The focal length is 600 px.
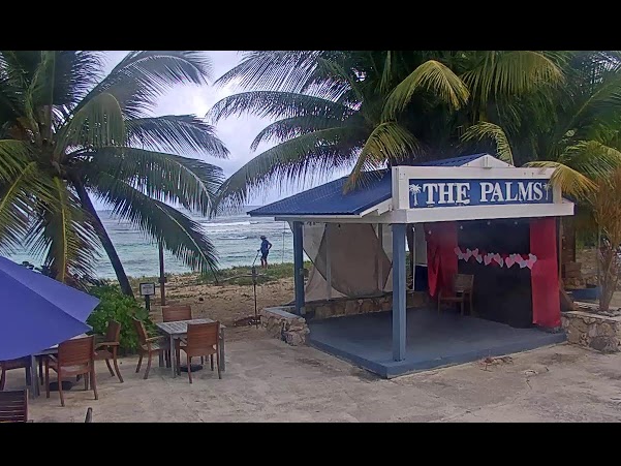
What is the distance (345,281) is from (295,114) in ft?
11.5

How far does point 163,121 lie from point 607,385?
8.21m

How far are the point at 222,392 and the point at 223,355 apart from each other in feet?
3.34

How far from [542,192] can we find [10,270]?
23.5 ft

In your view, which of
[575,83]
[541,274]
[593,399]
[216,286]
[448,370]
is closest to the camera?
[593,399]

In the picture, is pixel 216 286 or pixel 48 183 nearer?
pixel 48 183

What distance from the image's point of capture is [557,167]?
8.89 metres

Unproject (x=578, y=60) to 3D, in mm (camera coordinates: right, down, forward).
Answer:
(4963, -3200, 11068)

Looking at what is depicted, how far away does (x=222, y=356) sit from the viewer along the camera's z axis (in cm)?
792

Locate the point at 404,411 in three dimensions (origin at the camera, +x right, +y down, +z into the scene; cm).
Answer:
(98, 187, 623)

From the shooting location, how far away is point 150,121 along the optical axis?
35.4 ft

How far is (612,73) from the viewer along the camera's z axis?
10836 millimetres

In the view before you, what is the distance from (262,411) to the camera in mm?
6390

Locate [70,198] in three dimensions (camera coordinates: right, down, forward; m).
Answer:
(-3.95, -0.56, 9.86)

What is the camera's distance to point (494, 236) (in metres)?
10.3

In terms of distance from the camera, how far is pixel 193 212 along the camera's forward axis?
10429mm

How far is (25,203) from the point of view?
8904 millimetres

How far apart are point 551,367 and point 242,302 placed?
943 cm

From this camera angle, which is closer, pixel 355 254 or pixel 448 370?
pixel 448 370

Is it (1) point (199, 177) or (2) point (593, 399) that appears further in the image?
(1) point (199, 177)

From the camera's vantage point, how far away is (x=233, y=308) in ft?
48.3

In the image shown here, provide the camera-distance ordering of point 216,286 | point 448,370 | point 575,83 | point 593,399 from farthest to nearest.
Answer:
point 216,286
point 575,83
point 448,370
point 593,399

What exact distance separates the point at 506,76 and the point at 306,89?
4175mm
